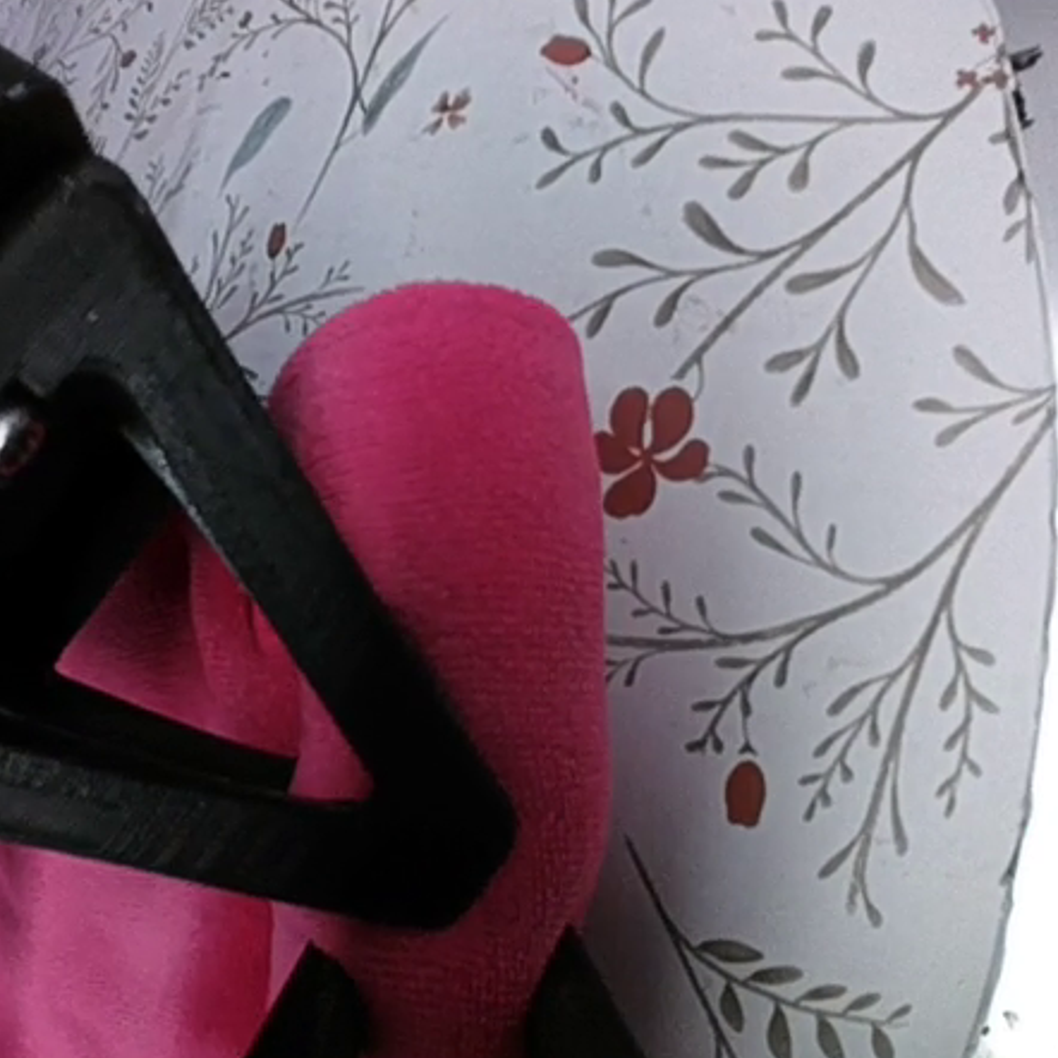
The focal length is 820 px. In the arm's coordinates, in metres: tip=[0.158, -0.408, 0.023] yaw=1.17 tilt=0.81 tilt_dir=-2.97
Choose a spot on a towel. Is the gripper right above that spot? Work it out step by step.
Towel: pixel (96, 999)
Going straight down, the gripper lands at: (445, 959)
Gap right in the image ≈ -0.082 m
Gap up in the image ≈ -0.027 m
Image right, in the arm's axes = (cos(yaw), sin(yaw)) = (cos(1.17), sin(1.17)) = (0.390, 0.921)
Image up, in the arm's axes = (-sin(yaw), cos(yaw)) = (-0.921, 0.390)
Move = gap right × image right + gap up × image up = -0.082 × (0.390, 0.921) + (-0.027) × (-0.921, 0.390) = (-0.007, -0.086) m
Target = tip + move = (0.158, -0.408) + (-0.007, -0.086) = (0.151, -0.494) m
Length of the move = √((-0.007)² + (-0.086)²) = 0.086 m
Lined up (within 0.02 m)? 0.086 ≥ 0.02, so no
